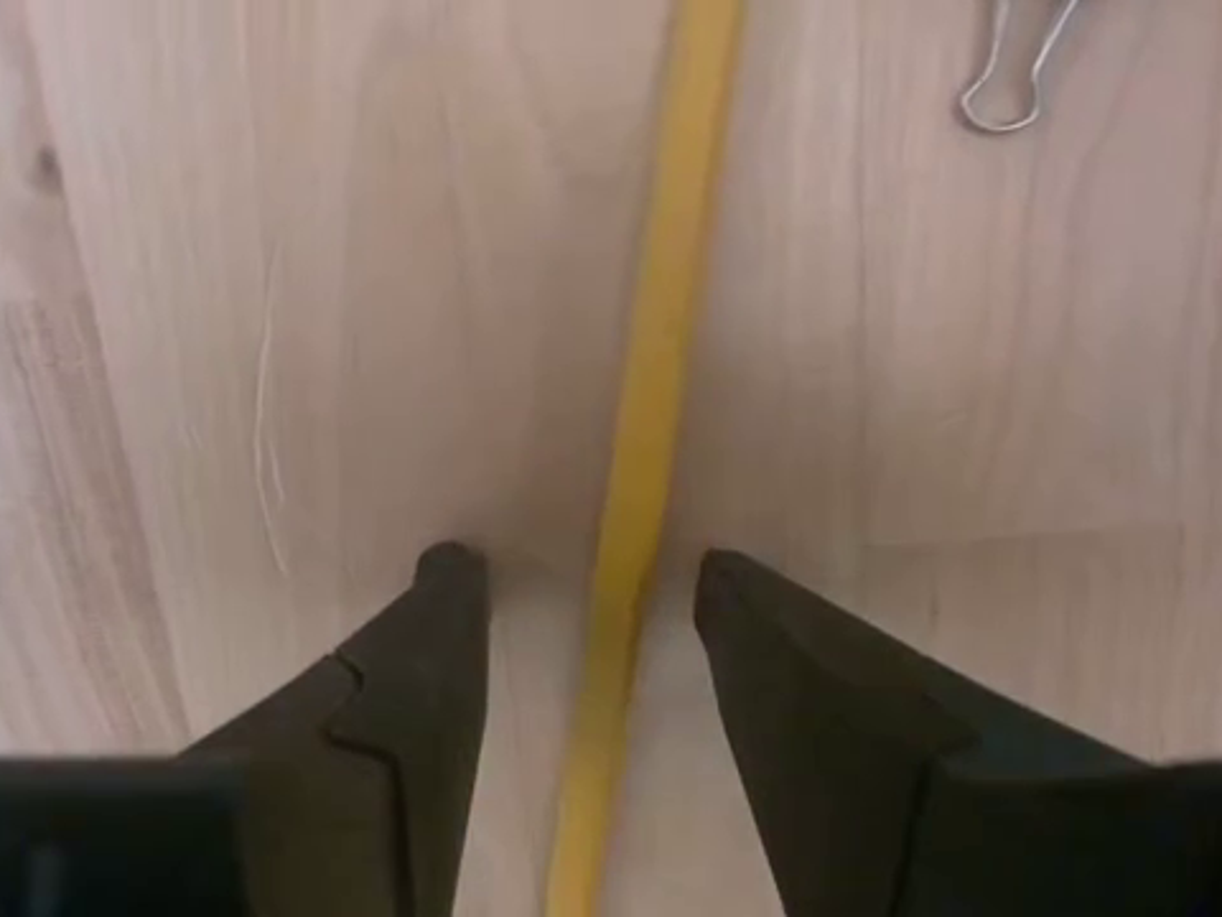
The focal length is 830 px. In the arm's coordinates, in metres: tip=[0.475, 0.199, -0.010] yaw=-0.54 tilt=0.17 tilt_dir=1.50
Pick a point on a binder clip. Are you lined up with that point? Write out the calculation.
Binder clip: at (1017, 64)
Spot straight below the gripper: (615, 596)
Gap right in the image ~ 0.041 m
Gap up in the image ~ 0.063 m
Image right, in the arm's axes = (cos(yaw), sin(yaw)) = (cos(-0.54), sin(-0.54)) = (0.858, -0.514)
Image up, in the arm's axes = (-sin(yaw), cos(yaw)) = (0.514, 0.858)
Move = gap right * image right + gap up * image up = 0.041 * (0.858, -0.514) + 0.063 * (0.514, 0.858) = (0.068, 0.033) m
New position = tip + move = (0.475, 0.199) + (0.068, 0.033) = (0.543, 0.232) m
Distance to move = sqrt(0.068**2 + 0.033**2) = 0.076 m
Lined up (within 0.02 m)? 0.076 >= 0.02, so no
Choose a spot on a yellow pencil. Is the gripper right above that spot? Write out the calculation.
Yellow pencil: at (660, 383)
Spot straight below the gripper: (615, 596)
Gap right in the image ~ 0.004 m
Gap up in the image ~ 0.029 m
Image right, in the arm's axes = (cos(yaw), sin(yaw)) = (cos(-0.54), sin(-0.54)) = (0.858, -0.514)
Image up, in the arm's axes = (-sin(yaw), cos(yaw)) = (0.514, 0.858)
Move = gap right * image right + gap up * image up = 0.004 * (0.858, -0.514) + 0.029 * (0.514, 0.858) = (0.018, 0.023) m
New position = tip + move = (0.475, 0.199) + (0.018, 0.023) = (0.493, 0.222) m
Distance to move = sqrt(0.018**2 + 0.023**2) = 0.029 m
Lined up (within 0.02 m)? 0.029 >= 0.02, so no
